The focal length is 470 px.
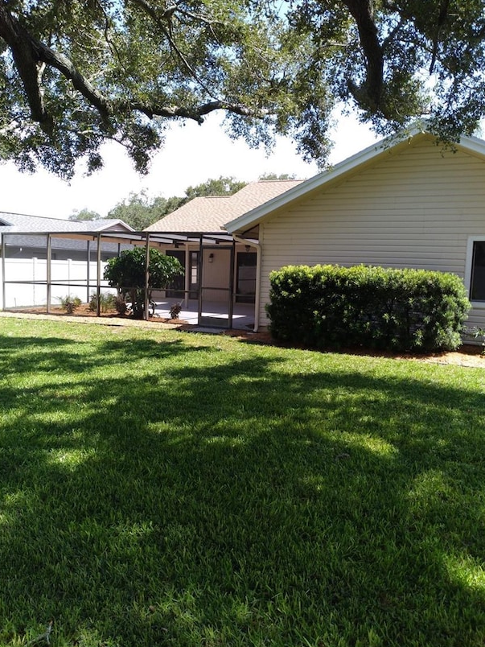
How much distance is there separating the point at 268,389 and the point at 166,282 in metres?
10.3

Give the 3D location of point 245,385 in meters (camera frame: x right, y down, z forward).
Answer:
(0.04, 0.82, 6.19)

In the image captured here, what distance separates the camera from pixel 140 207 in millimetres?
79645

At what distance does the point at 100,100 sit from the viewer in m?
7.56

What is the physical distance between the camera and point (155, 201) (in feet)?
261

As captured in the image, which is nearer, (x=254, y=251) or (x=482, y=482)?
(x=482, y=482)

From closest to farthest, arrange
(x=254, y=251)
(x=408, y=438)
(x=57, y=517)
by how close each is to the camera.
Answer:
(x=57, y=517)
(x=408, y=438)
(x=254, y=251)

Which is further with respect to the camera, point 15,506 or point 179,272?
point 179,272

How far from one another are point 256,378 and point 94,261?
1882 centimetres

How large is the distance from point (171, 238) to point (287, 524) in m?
13.7

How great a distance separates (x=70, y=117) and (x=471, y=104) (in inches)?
272

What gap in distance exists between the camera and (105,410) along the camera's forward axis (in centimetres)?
499

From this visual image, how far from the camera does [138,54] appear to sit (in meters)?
8.52

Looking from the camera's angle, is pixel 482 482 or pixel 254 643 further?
pixel 482 482

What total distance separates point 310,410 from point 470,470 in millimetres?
1840

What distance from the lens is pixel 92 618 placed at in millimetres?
2060

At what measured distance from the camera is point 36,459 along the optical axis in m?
3.67

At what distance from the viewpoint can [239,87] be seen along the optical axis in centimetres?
916

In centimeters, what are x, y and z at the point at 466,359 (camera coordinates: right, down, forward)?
(409, 66, 859)

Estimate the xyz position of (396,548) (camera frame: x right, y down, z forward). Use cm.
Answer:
(84, 122, 254)

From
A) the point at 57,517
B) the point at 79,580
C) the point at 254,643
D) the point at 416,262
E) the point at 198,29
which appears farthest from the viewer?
the point at 416,262

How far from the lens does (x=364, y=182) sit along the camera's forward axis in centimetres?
1085

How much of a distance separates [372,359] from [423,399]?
2.73 meters
